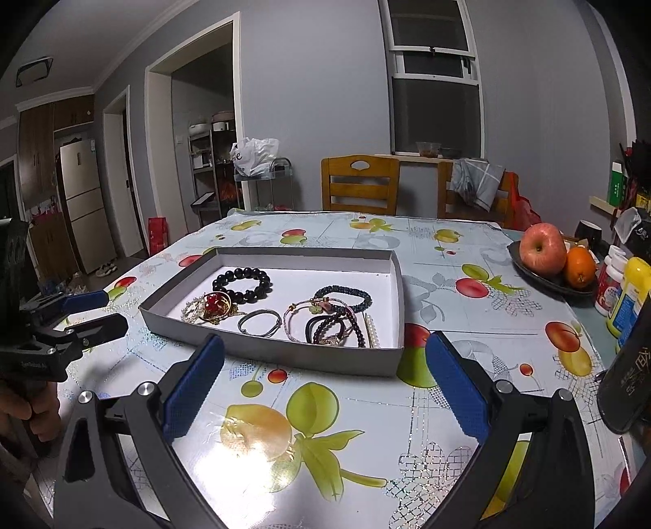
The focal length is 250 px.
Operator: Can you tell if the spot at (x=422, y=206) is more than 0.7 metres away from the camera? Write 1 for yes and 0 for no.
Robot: 1
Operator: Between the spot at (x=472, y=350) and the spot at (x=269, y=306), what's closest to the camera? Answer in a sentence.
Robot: Of the spot at (x=472, y=350) and the spot at (x=269, y=306), the lower depth value goes to the spot at (x=472, y=350).
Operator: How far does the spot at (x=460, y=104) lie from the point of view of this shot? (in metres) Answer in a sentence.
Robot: The camera is separated from the spot at (x=460, y=104) by 1.021 metres.
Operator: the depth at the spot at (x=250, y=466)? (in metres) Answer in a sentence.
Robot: The z-distance from the camera to the spot at (x=250, y=466) is 0.127 metres.
